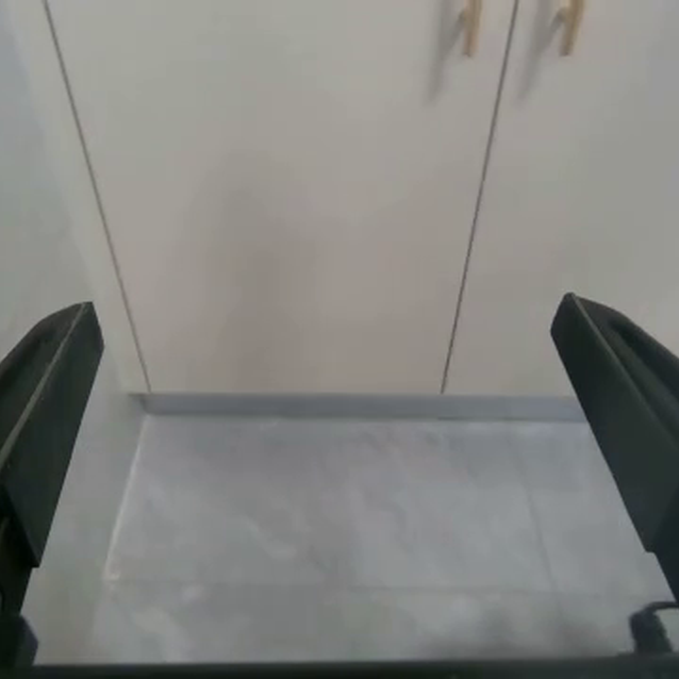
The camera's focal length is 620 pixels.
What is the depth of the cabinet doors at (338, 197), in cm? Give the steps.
Actual size ≈ 37.9 cm
Opposite edges: (99, 197), (476, 197)
Size in pixels = 476 − 99 = 377 px
Distance = focal length × actual size ÷ size in pixels = 620 × 37.9 ÷ 377 = 62.3 cm
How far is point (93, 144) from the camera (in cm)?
58.7
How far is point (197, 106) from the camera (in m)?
0.555
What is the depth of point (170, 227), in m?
0.646
